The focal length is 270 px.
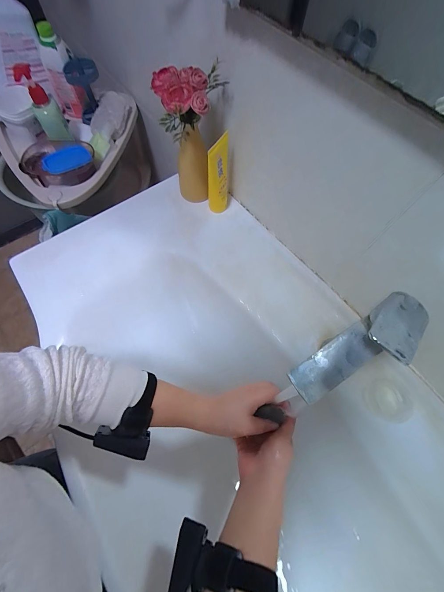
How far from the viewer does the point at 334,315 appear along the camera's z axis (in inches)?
18.87

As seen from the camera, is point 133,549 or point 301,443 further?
point 301,443

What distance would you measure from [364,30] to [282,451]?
192.5 cm

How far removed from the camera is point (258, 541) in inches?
11.57

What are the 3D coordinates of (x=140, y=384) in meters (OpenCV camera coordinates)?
(-0.101, 0.108, 0.329)

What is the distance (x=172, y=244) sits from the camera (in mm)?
543

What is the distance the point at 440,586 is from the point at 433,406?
0.23m

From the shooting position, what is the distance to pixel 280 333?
1.641 feet

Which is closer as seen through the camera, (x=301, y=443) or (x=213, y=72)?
(x=213, y=72)

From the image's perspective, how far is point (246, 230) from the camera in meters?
0.54

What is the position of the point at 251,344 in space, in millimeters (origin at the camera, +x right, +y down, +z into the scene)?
(53, 89, 512)

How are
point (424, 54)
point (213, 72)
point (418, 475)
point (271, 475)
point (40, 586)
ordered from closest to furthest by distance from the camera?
point (40, 586)
point (271, 475)
point (213, 72)
point (418, 475)
point (424, 54)

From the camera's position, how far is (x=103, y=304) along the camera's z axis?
52.5 cm

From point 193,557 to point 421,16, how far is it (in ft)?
6.91

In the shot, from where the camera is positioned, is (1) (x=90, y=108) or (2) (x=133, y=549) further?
(1) (x=90, y=108)

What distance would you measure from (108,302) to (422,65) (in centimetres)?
199.1

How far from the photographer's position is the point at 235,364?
0.51 m

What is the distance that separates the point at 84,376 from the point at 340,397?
387 mm

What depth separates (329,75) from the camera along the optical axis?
0.28m

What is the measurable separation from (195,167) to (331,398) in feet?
1.55

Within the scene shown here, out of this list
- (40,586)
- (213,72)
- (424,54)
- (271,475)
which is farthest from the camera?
(424,54)

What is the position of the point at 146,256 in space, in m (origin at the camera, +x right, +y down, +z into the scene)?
(-0.156, -0.082, 0.540)

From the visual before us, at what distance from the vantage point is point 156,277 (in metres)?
0.54
